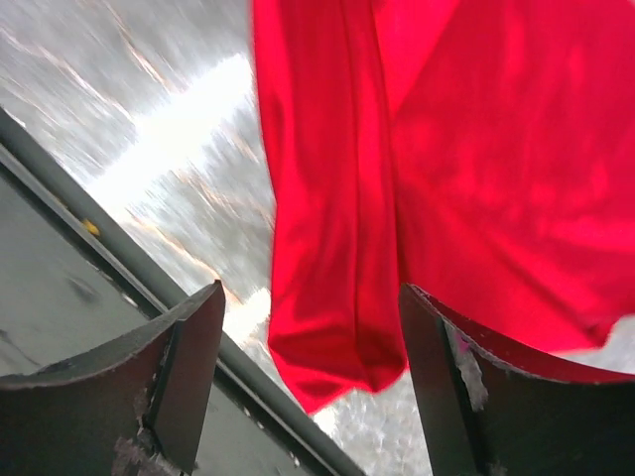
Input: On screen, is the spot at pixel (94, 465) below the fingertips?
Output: yes
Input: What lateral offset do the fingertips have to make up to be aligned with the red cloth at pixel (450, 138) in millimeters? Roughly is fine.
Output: right: 71 millimetres
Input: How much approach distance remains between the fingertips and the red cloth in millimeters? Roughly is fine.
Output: about 84 millimetres
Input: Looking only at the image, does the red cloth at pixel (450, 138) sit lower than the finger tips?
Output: no
